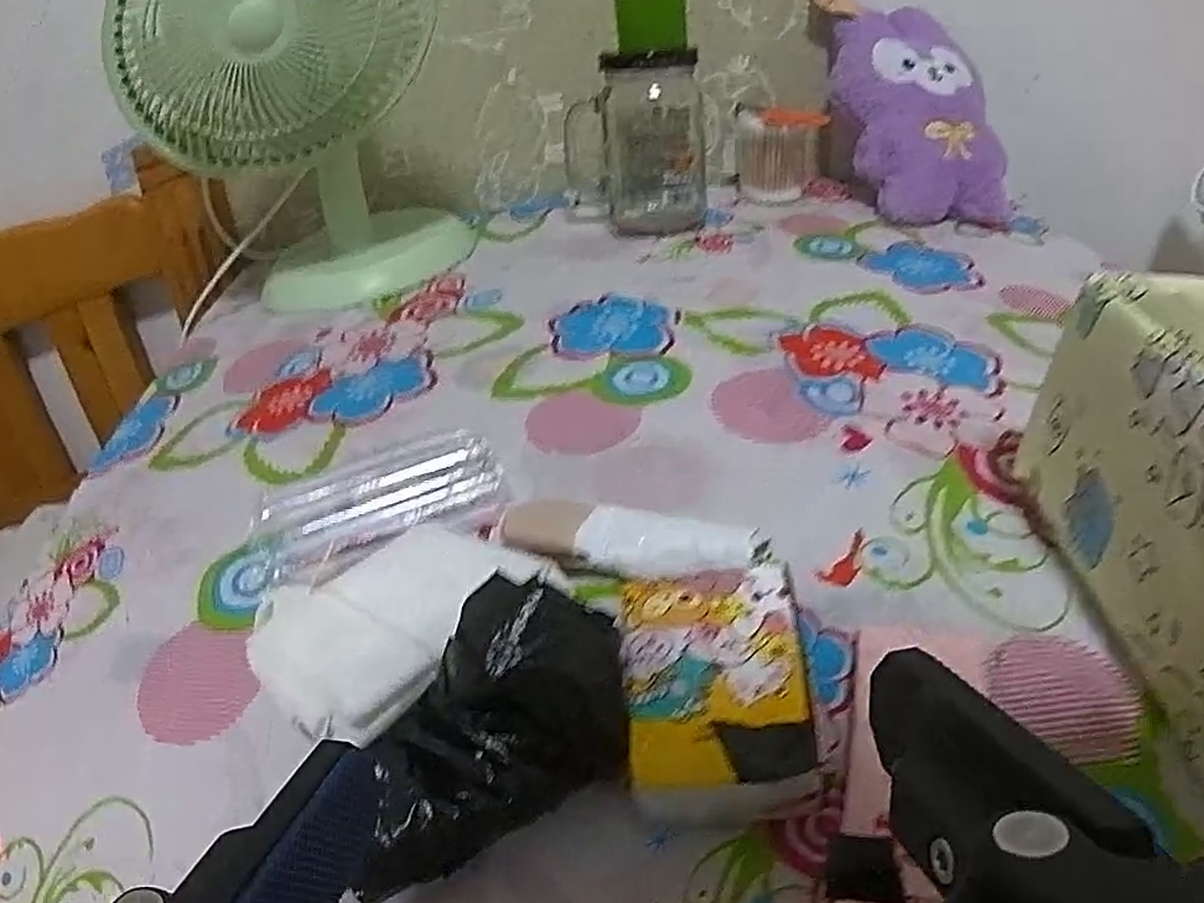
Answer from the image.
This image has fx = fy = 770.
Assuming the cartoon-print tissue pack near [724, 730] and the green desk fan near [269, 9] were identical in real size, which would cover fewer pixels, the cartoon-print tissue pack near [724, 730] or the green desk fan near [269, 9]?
The green desk fan
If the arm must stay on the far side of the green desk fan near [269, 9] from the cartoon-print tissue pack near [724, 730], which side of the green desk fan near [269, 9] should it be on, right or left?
Left
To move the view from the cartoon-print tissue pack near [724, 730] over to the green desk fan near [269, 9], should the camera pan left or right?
Left
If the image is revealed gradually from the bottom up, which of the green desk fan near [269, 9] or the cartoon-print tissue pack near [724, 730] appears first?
The cartoon-print tissue pack
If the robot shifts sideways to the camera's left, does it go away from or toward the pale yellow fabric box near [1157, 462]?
Away from
